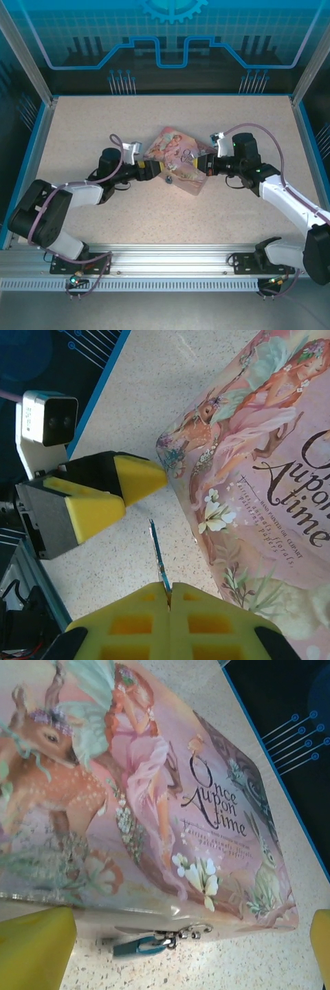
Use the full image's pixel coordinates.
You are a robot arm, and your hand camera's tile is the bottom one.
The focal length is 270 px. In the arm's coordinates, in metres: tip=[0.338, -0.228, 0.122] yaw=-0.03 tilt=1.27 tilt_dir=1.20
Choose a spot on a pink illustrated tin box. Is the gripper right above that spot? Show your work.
Pink illustrated tin box: at (141, 798)
Going straight down, the gripper lands at: (143, 936)
Gap right in the picture ≈ -0.013 m
Gap up in the picture ≈ 0.066 m
Picture right, in the arm's axes = (cos(yaw), sin(yaw)) = (cos(-0.03), sin(-0.03)) = (1.000, -0.030)
Picture up, in the arm's axes = (-sin(yaw), cos(yaw)) = (0.030, 1.000)
Move = gap right · picture right + gap up · picture up = -0.013 · (1.000, -0.030) + 0.066 · (0.030, 1.000) = (-0.011, 0.066) m
Target = tip + move = (0.338, -0.228) + (-0.011, 0.066) = (0.327, -0.162) m
Length of the move = √((-0.011)² + 0.066²) = 0.067 m
Lined up (within 0.02 m)? 0.067 ≥ 0.02, so no
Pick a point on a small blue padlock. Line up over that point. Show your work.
Small blue padlock: at (139, 944)
Going straight down, the gripper lands at: (143, 936)
Gap right in the picture ≈ 0.031 m
Gap up in the picture ≈ 0.009 m, after correcting for the viewing angle (in raw pixels, the point is below the landing spot)
Picture right, in the arm's axes = (cos(yaw), sin(yaw)) = (cos(-0.03), sin(-0.03)) = (1.000, -0.030)
Picture up, in the arm's axes = (-sin(yaw), cos(yaw)) = (0.030, 1.000)
Move = gap right · picture right + gap up · picture up = 0.031 · (1.000, -0.030) + 0.009 · (0.030, 1.000) = (0.031, 0.008) m
Target = tip + move = (0.338, -0.228) + (0.031, 0.008) = (0.369, -0.220) m
Length of the move = √(0.031² + 0.008²) = 0.032 m
Already lined up (within 0.02 m)? 0.032 ≥ 0.02, so no
